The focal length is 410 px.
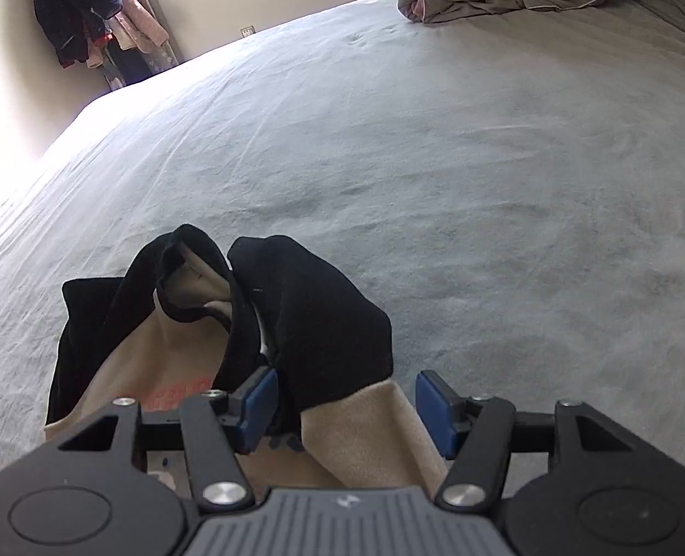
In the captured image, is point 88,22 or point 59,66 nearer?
point 88,22

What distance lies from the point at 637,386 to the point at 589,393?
30 millimetres

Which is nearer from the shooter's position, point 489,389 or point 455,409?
point 455,409

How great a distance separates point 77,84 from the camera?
1.981 meters

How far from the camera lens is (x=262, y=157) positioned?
486mm

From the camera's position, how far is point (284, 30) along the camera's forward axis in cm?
106.8

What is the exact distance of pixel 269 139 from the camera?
51.5 centimetres

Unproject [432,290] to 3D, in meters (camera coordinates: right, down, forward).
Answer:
(0.060, 0.009, 0.266)

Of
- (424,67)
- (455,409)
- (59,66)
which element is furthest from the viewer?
(59,66)

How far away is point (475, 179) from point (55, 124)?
8.320ft

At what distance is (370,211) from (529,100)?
0.753 feet

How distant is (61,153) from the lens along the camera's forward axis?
1104mm

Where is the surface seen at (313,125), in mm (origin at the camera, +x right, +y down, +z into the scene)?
(-38, -195, 498)

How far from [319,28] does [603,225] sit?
952 mm

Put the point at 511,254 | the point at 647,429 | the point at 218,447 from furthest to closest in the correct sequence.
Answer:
1. the point at 511,254
2. the point at 647,429
3. the point at 218,447

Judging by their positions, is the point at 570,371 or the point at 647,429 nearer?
the point at 647,429

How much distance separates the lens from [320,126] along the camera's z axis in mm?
490

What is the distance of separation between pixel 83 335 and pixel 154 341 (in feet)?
0.222

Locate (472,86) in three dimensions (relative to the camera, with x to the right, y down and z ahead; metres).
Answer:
(0.159, -0.234, 0.441)

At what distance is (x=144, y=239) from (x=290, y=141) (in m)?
0.219

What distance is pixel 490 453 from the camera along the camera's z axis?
6.8 centimetres

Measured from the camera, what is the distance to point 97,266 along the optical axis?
45.6 cm

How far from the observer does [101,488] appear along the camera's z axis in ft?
0.170
